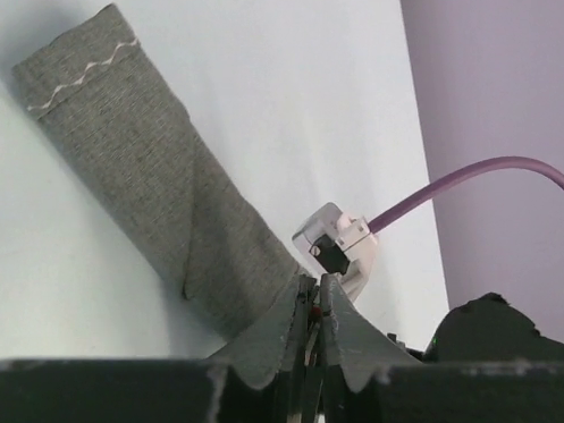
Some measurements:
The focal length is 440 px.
pixel (233, 22) camera depth:
40 centimetres
distance from camera to pixel (445, 260):
78 centimetres
sensor-to-pixel (532, 113) distance:
65 centimetres
greater camera distance (pixel (56, 111), pixel (260, 66)):
Pixel (260, 66)
pixel (541, 121) z-depth:
64 centimetres
depth of pixel (451, 206):
75 centimetres
true distance pixel (541, 121) to pixel (445, 260):
28 centimetres
